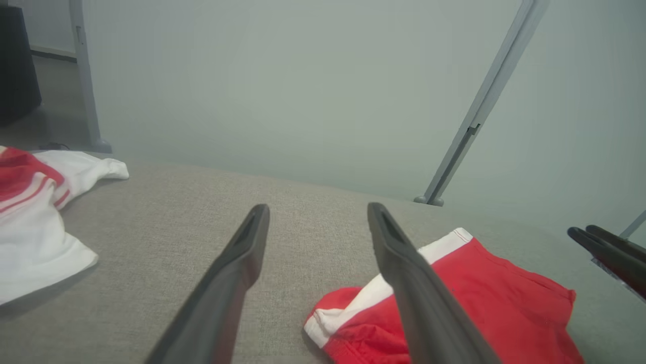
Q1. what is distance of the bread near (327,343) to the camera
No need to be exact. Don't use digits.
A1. not in this picture

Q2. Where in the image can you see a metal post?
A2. (479,116)

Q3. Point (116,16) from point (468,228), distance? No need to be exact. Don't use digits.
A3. eighty-one centimetres

